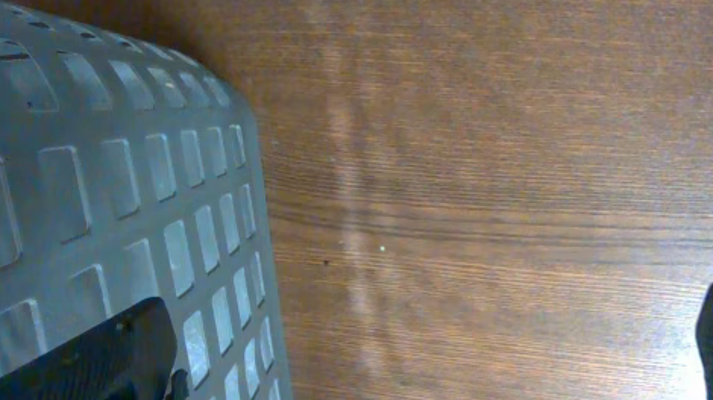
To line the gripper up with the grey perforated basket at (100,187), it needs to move 9.9 centimetres left.
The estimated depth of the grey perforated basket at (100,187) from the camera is 15.2 centimetres.
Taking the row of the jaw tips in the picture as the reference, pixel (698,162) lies above it.
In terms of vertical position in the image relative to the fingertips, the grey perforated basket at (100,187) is further up.
